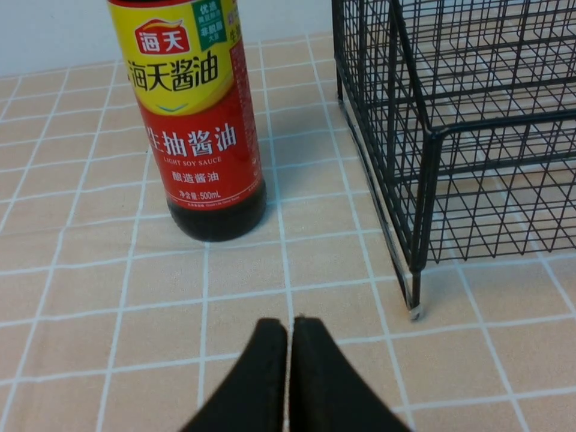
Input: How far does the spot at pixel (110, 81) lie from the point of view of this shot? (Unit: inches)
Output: Maybe 20.8 in.
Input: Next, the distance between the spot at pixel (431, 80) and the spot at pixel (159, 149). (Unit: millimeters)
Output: approx 269 mm
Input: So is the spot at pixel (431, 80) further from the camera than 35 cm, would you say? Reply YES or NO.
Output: YES.
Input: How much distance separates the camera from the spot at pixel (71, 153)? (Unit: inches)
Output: Maybe 17.1 in.
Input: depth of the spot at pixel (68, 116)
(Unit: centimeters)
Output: The camera is 48.1 cm from the spot at pixel (68, 116).
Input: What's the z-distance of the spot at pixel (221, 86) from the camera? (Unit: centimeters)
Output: Its depth is about 27.6 cm.
